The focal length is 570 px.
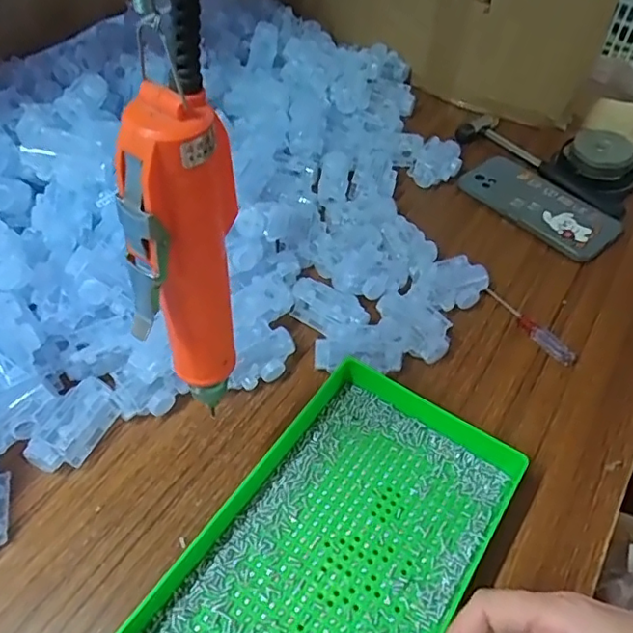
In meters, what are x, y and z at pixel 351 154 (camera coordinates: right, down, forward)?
(0.037, -0.170, 0.603)

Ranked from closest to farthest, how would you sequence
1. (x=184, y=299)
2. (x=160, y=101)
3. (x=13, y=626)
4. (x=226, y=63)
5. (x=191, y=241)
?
(x=160, y=101) < (x=191, y=241) < (x=184, y=299) < (x=13, y=626) < (x=226, y=63)

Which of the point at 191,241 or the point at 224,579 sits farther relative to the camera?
the point at 224,579

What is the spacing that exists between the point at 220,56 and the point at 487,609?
2.027 ft

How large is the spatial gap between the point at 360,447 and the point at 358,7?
0.598m

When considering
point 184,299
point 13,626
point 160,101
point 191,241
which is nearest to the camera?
point 160,101

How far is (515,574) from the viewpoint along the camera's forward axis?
374mm

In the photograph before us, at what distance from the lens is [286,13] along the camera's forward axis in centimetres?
71.3

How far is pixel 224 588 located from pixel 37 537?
0.425 ft

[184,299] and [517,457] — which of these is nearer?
[184,299]

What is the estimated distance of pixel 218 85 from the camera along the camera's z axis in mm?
607

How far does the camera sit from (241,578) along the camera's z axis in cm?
35.0

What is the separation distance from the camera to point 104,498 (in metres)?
0.392

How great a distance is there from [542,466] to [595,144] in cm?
38.5

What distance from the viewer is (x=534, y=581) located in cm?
37.0

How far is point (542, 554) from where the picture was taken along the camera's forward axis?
1.238 feet

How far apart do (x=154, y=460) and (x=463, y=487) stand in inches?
8.56

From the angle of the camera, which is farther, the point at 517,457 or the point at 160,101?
the point at 517,457

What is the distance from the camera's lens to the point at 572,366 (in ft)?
1.554

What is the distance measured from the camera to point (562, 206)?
23.12 inches

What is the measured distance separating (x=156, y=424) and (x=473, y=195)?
0.398 meters

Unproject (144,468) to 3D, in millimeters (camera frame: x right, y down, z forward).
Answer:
(-122, 108, 406)

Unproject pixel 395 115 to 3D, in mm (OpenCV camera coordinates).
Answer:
(90, -231, 658)
